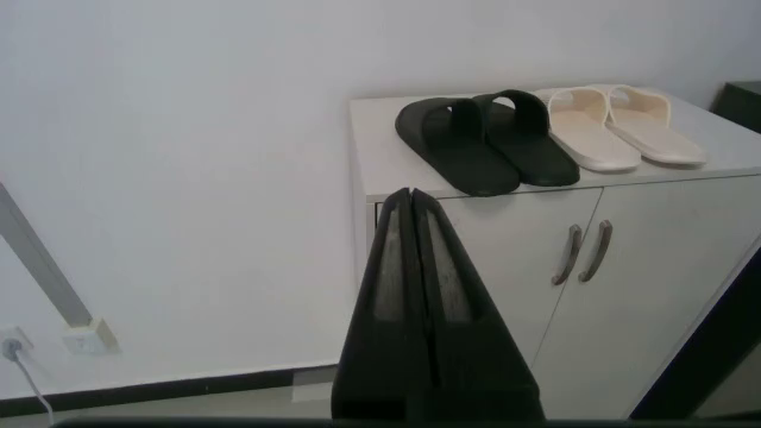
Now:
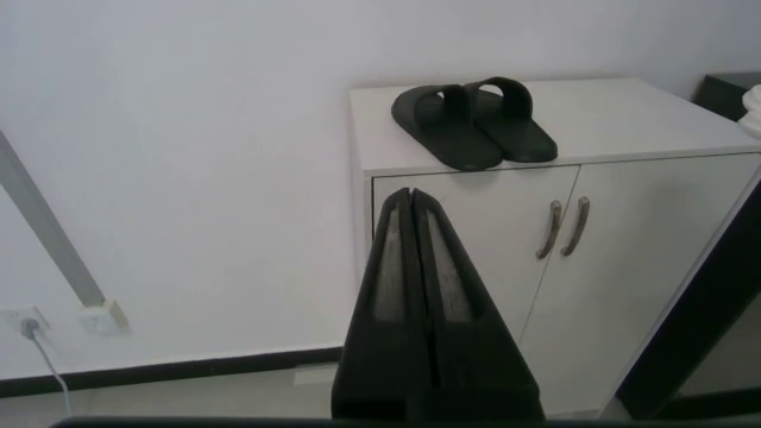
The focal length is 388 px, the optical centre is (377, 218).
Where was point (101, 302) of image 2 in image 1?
[88, 321]
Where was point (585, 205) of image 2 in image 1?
[607, 228]
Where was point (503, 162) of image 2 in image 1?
[520, 186]
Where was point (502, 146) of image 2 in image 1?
[519, 169]
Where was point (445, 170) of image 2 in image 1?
[456, 195]
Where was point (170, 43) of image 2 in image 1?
[157, 51]
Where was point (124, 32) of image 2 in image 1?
[106, 39]
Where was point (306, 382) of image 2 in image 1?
[304, 399]
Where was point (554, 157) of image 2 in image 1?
[576, 180]
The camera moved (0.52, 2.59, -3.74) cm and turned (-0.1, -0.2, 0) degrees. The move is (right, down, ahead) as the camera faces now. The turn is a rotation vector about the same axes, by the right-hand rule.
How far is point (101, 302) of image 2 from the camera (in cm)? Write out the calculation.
In image 1: (88, 321)
Lens distortion: small
With the camera's turn undone = (88, 321) rotated by (0.1, 0.2, 0) degrees = (90, 320)
Disparity in y = 320 − 302 = 18 px
Pixels from centre = 320 − 218 = 102 px
Depth = (focal length × move down − pixels from centre × move ahead) ÷ disparity = (388 × 2.59 − 102 × (-3.74)) ÷ 18 = (1004.92 − (-381.48)) ÷ 18 = 1386.4 ÷ 18 = 77.0 cm
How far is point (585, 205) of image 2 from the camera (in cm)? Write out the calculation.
In image 1: (607, 228)
Lens distortion: small
With the camera's turn undone = (607, 228) rotated by (0.1, 0.2, 0) degrees = (609, 227)
Disparity in x = 609 − 585 = 24 px
Pixels from centre = 609 − 377 = 232 px
Depth = (focal length × move right − pixels from centre × move ahead) ÷ disparity = (388 × 0.52 − 232 × (-3.74)) ÷ 24 = (201.76 − (-867.68)) ÷ 24 = 1069.44 ÷ 24 = 44.6 cm
